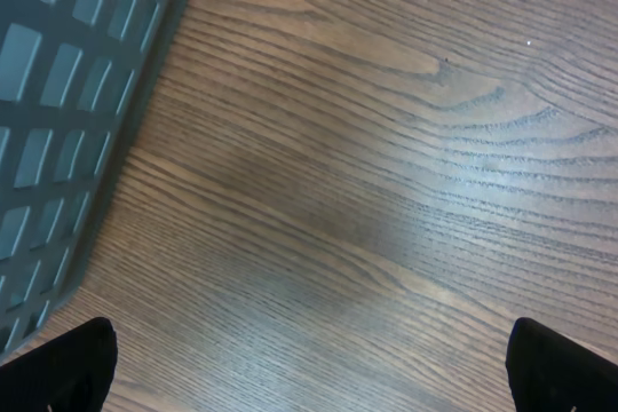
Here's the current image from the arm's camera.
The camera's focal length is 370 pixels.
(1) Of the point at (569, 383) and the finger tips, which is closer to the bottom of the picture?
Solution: the point at (569, 383)
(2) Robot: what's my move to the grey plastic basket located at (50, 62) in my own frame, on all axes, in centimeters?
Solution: left by 9.9cm / up by 6.0cm / forward by 8.3cm
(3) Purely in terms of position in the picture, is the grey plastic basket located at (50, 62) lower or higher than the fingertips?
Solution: higher
